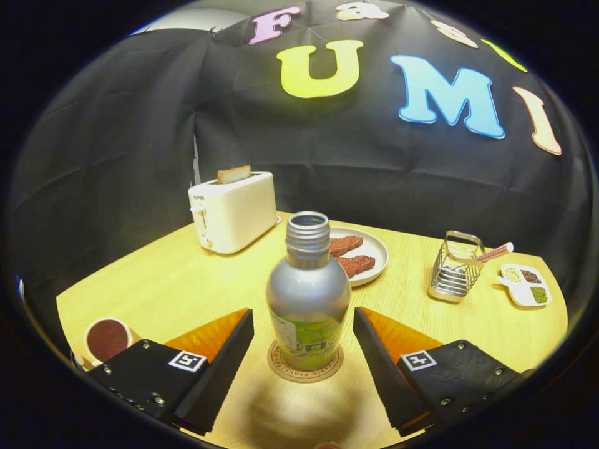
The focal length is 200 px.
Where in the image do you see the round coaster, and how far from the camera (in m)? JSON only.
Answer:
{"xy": [306, 376], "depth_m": 0.162}

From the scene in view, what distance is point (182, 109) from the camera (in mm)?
758

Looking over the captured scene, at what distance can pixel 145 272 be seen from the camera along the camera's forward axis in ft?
1.200

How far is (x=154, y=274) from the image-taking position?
36.2cm

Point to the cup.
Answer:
[108,339]

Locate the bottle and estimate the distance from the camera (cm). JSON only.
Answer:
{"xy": [307, 293], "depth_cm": 10.9}

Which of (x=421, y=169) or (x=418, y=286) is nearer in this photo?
(x=418, y=286)

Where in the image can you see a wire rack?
(453, 267)

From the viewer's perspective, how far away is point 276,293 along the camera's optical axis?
0.378 feet

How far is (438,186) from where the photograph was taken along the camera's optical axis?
45.7 cm

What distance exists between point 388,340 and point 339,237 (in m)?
0.377

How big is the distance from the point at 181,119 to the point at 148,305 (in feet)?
3.254

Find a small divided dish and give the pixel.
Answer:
(525, 285)

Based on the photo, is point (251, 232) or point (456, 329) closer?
point (456, 329)

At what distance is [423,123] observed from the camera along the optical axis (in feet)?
1.338

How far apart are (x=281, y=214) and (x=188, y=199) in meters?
0.615

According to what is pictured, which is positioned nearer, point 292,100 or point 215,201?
point 215,201

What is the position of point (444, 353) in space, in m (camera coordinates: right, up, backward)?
(0.068, -0.068, -0.058)

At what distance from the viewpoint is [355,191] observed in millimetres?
603

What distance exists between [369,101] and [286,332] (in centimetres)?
62.9

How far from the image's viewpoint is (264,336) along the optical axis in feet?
0.749

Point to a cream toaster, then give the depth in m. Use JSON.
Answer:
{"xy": [232, 211], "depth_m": 0.422}

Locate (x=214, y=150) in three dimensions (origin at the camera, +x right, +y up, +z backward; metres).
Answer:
(-0.404, 0.407, -0.860)
